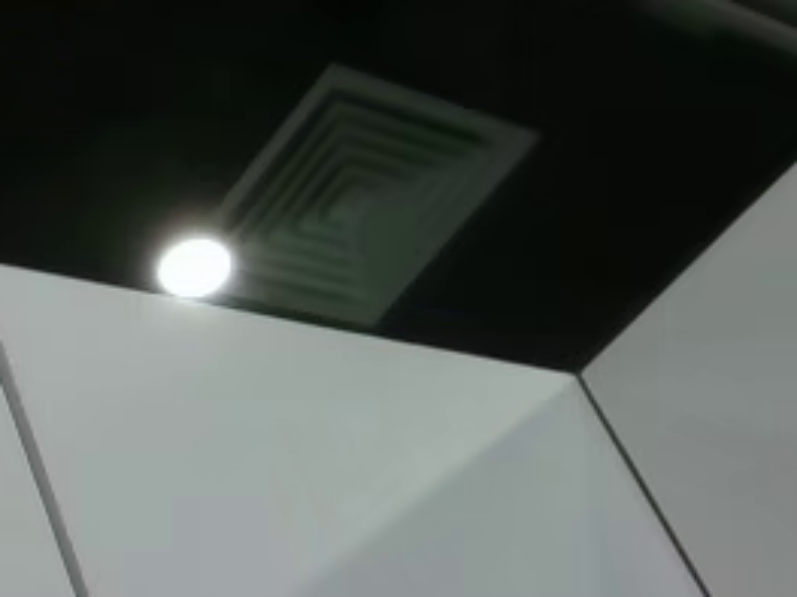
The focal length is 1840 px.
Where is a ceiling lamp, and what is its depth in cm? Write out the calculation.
Pixel: (195, 262)
Opposite edges: (156, 266), (231, 266)
Apparent size = 231 - 156 = 75 px
Physical size ≈ 11.6 cm
Distance = focal length · physical size / apparent size = 1840 · 11.6 / 75 = 284.6 cm
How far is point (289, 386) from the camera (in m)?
0.835
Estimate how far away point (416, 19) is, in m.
2.506
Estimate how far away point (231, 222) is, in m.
2.680
